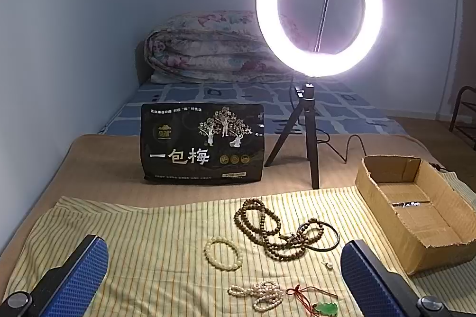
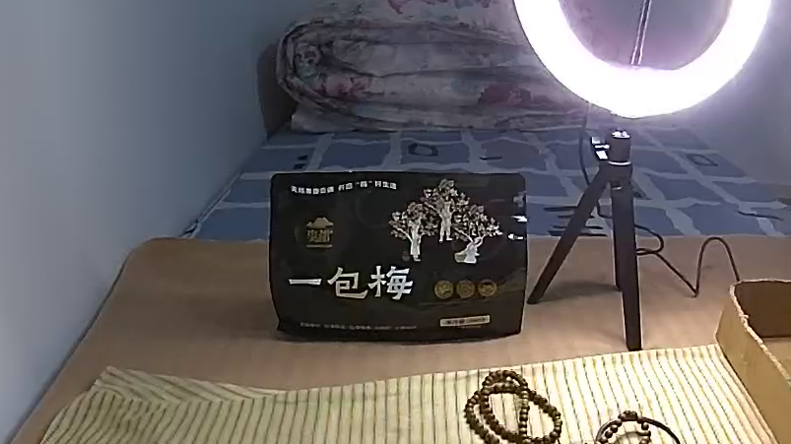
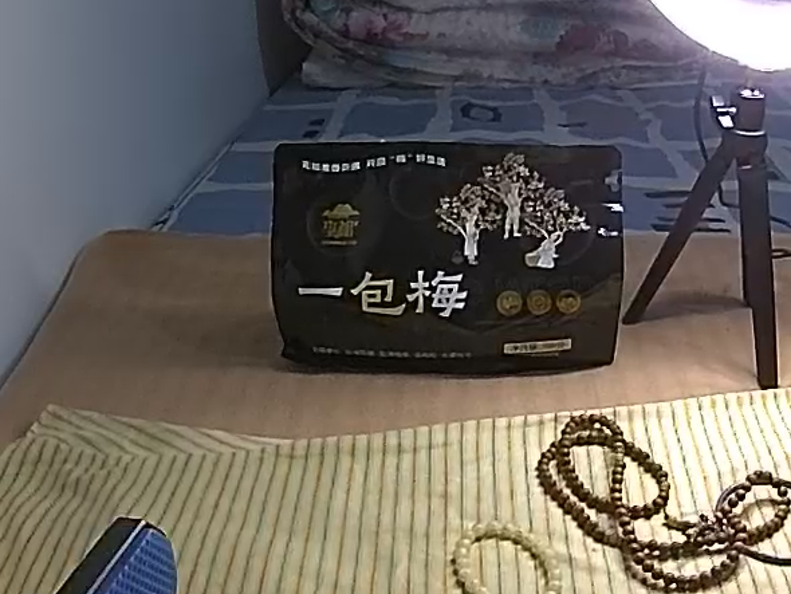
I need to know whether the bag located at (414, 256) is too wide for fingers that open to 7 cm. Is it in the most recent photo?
yes
